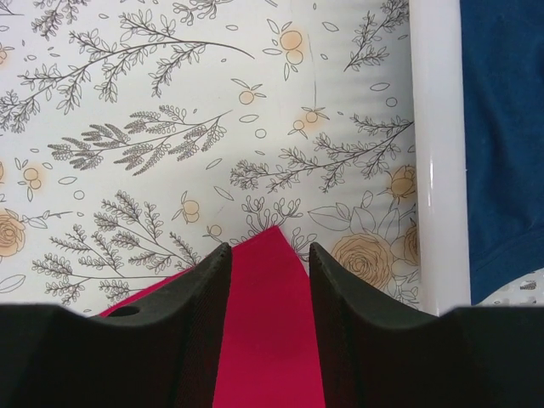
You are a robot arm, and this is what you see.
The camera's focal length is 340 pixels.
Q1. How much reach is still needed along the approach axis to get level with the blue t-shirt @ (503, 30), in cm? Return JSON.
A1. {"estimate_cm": 8.7}

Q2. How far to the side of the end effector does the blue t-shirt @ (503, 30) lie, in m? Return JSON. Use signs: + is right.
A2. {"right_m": 0.113}

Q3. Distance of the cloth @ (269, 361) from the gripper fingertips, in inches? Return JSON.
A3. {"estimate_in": 3.7}

